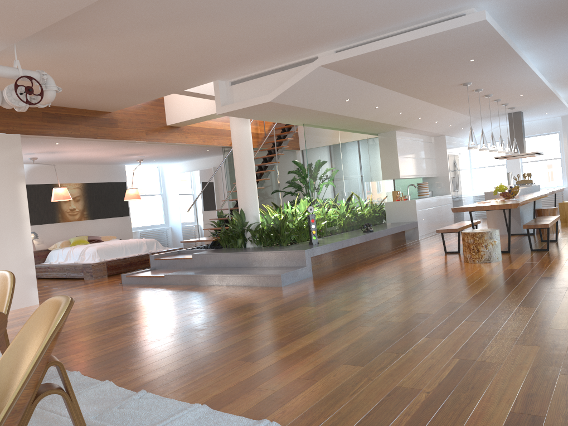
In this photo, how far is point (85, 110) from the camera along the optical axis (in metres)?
7.39

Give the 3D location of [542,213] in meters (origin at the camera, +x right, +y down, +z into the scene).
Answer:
(4.58, 0.01, 8.75)

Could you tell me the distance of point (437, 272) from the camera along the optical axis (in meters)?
5.91

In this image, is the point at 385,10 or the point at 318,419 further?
the point at 385,10

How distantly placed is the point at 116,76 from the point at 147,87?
68cm

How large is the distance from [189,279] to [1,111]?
10.7ft

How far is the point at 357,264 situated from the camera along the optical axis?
731 centimetres

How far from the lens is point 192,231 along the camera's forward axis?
1288 cm

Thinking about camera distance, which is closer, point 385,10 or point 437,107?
point 385,10

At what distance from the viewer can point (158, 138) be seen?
851 cm

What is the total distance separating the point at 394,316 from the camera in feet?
13.2

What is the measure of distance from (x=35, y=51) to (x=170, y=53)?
50.6 inches

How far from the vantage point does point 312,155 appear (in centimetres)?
817

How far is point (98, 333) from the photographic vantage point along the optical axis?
14.9 ft

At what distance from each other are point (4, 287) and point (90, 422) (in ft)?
5.05

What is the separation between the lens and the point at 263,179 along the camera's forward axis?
9478 mm

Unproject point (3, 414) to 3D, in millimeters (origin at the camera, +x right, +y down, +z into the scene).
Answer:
(-906, 651, 1597)

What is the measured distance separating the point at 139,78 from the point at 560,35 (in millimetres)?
5178

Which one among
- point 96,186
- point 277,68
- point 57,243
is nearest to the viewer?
point 277,68

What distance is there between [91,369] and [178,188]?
991cm

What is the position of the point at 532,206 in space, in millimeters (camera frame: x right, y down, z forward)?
(5211, -135, 10382)

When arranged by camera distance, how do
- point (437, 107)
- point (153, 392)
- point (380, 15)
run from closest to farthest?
point (153, 392) → point (380, 15) → point (437, 107)
